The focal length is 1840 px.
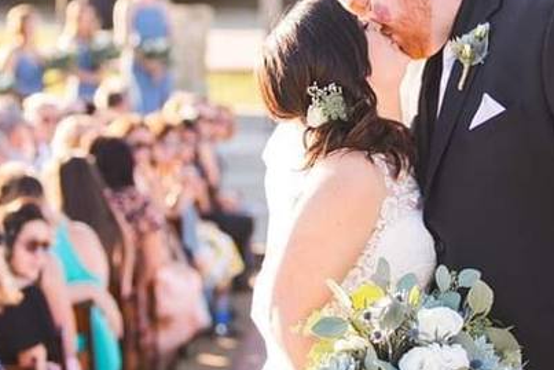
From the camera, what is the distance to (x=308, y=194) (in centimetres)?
374

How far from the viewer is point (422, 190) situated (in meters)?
3.84

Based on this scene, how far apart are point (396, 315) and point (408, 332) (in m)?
0.04

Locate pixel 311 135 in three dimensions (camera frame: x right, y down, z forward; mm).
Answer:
(70, -101, 3768)

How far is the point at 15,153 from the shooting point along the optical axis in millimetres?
9359

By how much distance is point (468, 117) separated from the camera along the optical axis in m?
3.73

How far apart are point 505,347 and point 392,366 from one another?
228 mm

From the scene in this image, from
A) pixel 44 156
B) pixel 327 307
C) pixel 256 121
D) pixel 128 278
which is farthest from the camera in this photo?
pixel 256 121

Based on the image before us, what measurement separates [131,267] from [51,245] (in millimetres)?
1759

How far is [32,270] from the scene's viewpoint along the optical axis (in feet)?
20.7

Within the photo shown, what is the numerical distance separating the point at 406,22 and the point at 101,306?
11.8 feet

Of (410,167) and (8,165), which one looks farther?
(8,165)

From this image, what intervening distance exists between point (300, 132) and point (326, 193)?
173 mm

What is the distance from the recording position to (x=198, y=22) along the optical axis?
61.4ft

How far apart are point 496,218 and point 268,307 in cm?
51

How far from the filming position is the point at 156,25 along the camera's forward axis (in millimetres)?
14895

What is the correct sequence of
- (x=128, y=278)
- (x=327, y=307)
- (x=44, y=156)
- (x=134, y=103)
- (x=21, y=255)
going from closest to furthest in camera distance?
1. (x=327, y=307)
2. (x=21, y=255)
3. (x=128, y=278)
4. (x=44, y=156)
5. (x=134, y=103)

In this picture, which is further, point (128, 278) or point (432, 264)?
point (128, 278)

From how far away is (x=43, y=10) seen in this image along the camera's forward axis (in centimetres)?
3426

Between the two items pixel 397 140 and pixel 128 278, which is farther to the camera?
pixel 128 278

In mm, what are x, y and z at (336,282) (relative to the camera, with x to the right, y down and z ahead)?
(120, 198, 3740)

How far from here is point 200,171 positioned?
1112 centimetres

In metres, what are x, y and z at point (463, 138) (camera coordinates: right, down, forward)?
(0.38, -0.09, 3.73)
